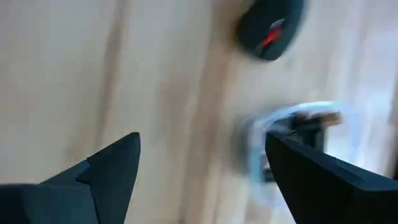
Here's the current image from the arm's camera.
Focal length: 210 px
I need to point straight at the black computer mouse near (270, 23). How much left/right, how much up/down? Roughly is fine.
Answer:
Right 7 centimeters, up 6 centimeters.
Along the approach axis only, how far from the fingertips to the black computer mouse near (270, 23)? Roughly is fine.
Answer:
12 centimeters.
